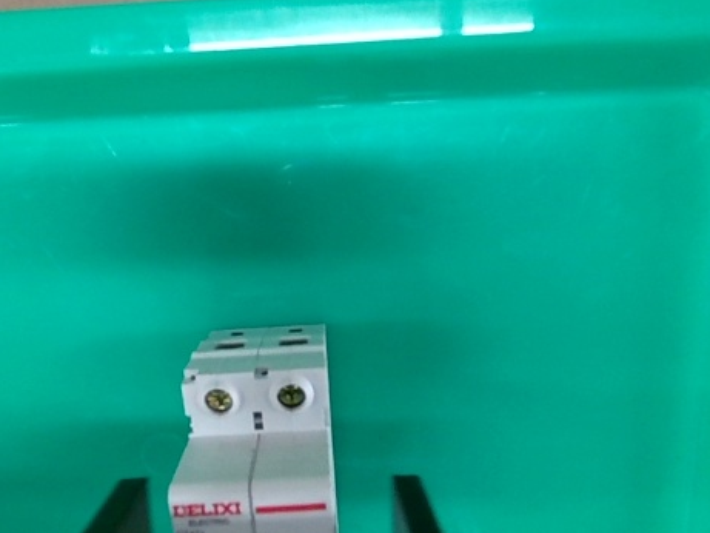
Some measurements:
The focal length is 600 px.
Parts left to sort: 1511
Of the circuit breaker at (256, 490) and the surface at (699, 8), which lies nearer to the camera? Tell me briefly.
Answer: The circuit breaker at (256, 490) is nearer the lens.
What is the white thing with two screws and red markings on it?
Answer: It is a DELIXI circuit breaker.
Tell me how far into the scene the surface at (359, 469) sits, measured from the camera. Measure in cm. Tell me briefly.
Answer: 20 cm from the camera.
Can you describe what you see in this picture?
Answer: A white two-pole DELIXI circuit breaker sits in a shiny green tray, with the dark tips of my gripper showing at the bottom edge.
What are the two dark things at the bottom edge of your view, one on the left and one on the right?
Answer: My gripper's fingertips
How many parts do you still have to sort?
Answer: 1511 parts
